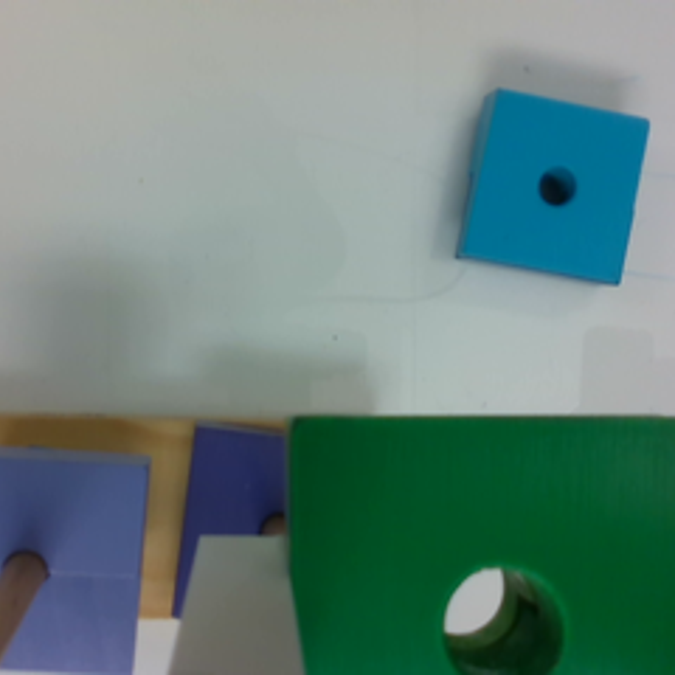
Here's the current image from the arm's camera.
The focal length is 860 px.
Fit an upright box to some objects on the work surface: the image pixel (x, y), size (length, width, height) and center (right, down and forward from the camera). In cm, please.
1. blue block: [552, 184]; [7.2, 7.1, 2.6]; [9.0, -6.4, 39.0] cm

